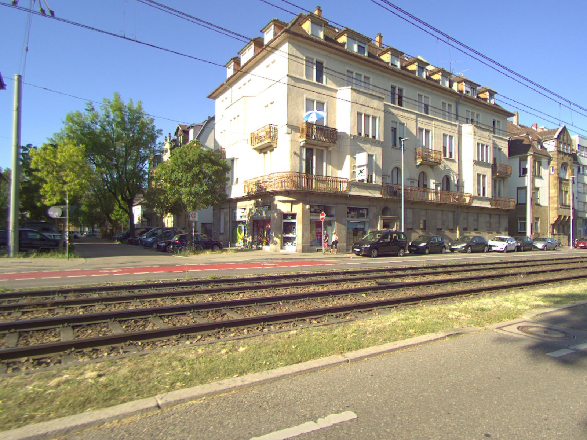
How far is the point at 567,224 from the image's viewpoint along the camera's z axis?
46.6 m

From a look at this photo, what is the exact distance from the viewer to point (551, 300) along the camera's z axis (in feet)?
25.6

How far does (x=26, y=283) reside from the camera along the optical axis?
9740 millimetres

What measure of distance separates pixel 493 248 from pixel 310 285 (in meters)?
30.1

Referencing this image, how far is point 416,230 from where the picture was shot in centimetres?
3509

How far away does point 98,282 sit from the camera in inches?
370

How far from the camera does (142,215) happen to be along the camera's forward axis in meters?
70.0

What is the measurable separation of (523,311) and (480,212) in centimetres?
3880

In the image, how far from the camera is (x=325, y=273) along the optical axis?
12.5 m

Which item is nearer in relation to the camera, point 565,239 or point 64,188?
point 64,188

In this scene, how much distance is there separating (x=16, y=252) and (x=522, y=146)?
55316 mm

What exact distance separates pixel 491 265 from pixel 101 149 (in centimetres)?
3822

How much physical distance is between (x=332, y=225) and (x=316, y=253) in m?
4.67

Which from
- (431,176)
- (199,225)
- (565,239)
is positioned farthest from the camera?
(565,239)

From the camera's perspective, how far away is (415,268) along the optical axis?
49.4 feet

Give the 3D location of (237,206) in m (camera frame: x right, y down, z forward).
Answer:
(-5.12, -1.18, 33.14)

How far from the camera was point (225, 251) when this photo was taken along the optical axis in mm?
25705

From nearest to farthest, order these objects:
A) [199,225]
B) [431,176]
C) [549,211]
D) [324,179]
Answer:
[324,179] < [431,176] < [199,225] < [549,211]

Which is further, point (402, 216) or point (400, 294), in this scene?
point (402, 216)

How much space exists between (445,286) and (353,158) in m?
20.0

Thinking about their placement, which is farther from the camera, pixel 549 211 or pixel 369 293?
pixel 549 211

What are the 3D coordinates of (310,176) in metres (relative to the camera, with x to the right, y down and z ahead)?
(1.27, -3.14, 27.02)

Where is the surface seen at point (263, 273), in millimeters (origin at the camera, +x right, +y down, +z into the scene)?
(-1006, 1732, 12195)
